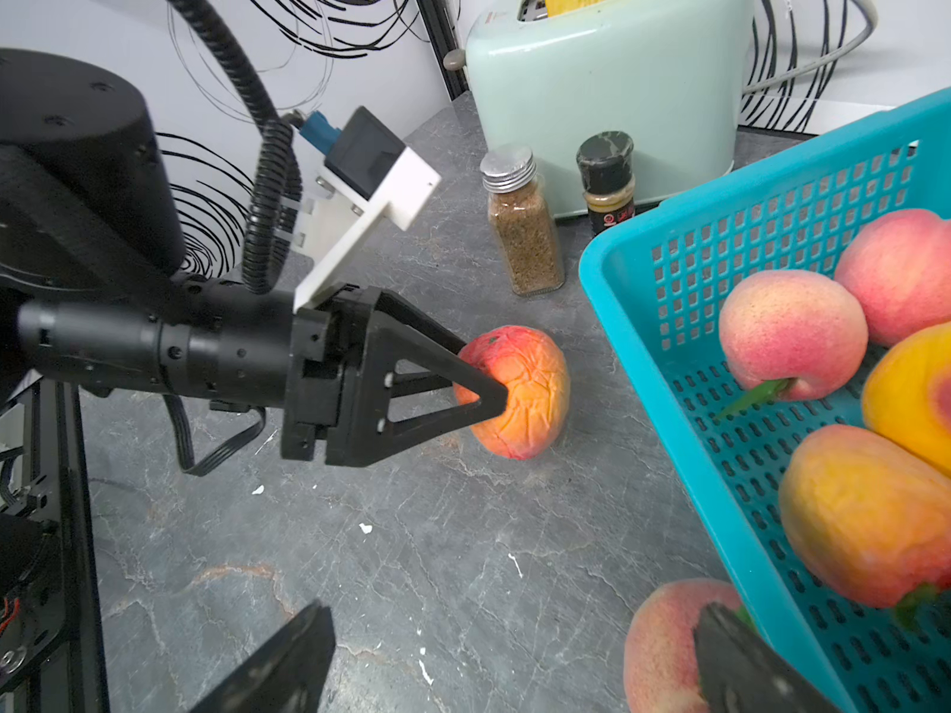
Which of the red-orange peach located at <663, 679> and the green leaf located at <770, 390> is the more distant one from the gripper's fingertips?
the green leaf
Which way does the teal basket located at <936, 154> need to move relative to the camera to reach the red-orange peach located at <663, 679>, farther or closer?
closer
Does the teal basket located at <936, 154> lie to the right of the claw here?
yes
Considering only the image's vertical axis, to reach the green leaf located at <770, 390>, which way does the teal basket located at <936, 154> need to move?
down
